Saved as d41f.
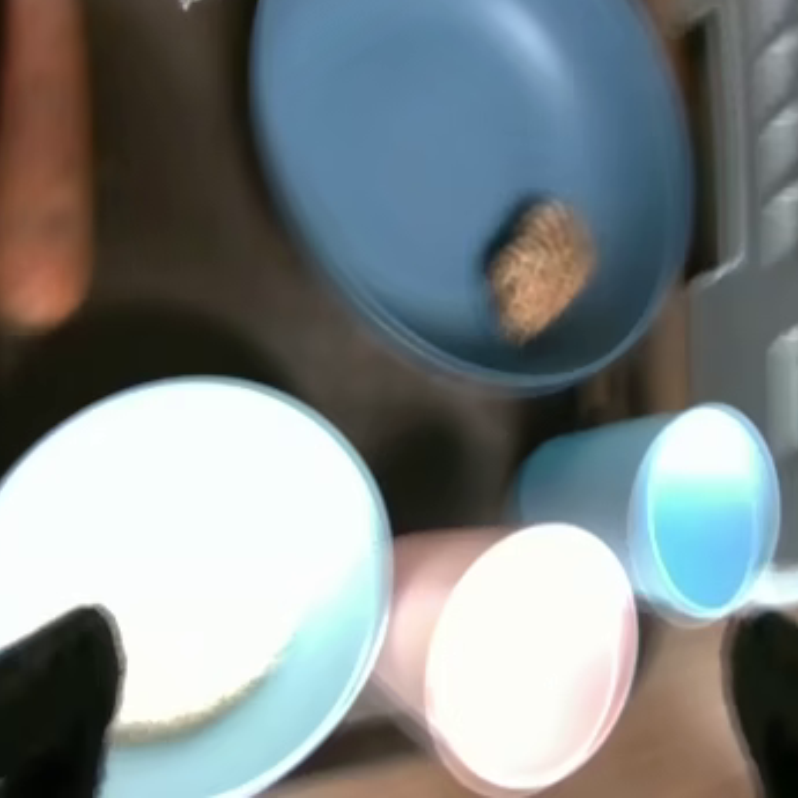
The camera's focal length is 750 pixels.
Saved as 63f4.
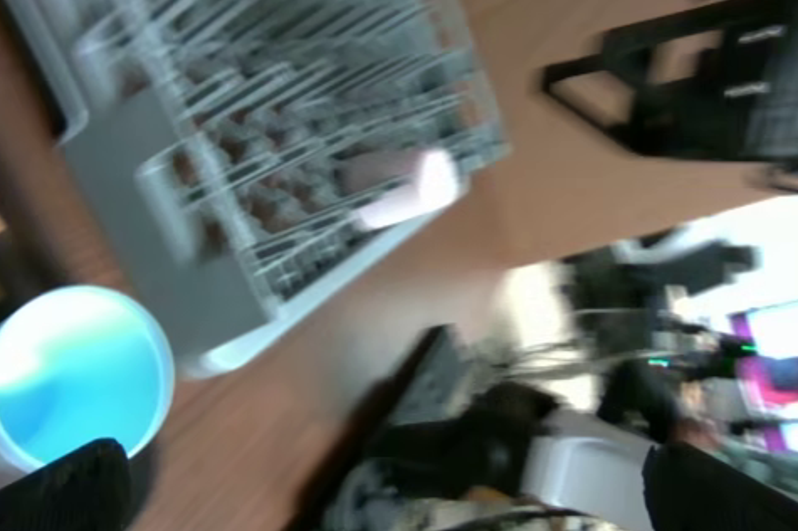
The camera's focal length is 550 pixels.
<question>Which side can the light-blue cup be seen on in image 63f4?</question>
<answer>left</answer>
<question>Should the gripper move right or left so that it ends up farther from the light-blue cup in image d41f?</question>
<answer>left</answer>
